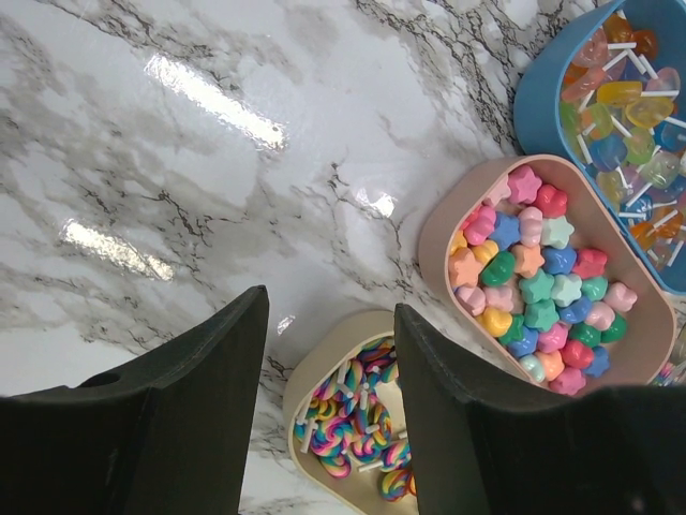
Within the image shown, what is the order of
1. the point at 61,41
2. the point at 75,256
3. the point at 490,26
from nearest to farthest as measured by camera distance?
the point at 61,41
the point at 75,256
the point at 490,26

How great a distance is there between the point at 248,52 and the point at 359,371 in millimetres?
177

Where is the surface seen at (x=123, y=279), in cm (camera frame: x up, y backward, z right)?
(-0.9, -22.1, -11.8)

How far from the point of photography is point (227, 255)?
0.232 meters

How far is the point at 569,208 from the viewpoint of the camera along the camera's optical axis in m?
0.261

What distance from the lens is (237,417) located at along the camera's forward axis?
11.3cm

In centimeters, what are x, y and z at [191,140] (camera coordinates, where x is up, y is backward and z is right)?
(6.3, -21.5, -7.9)

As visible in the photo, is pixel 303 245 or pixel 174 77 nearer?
pixel 174 77

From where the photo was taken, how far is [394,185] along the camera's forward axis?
24.8cm

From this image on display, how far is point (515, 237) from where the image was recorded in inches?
10.04

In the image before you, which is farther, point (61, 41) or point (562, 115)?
point (562, 115)

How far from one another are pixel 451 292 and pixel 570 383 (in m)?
0.143

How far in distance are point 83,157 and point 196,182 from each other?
5.4 cm

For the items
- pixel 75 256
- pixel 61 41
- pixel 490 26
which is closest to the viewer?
pixel 61 41

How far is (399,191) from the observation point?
25.0 cm

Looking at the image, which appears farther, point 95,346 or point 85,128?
point 95,346

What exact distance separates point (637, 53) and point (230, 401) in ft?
0.954

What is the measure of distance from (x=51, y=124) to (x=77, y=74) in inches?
1.06

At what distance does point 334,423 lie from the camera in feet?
0.795

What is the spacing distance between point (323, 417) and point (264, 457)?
0.207 ft

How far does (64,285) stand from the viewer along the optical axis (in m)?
0.214

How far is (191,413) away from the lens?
3.18 inches

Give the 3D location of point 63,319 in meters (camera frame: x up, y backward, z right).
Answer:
(-0.030, -0.218, -0.148)
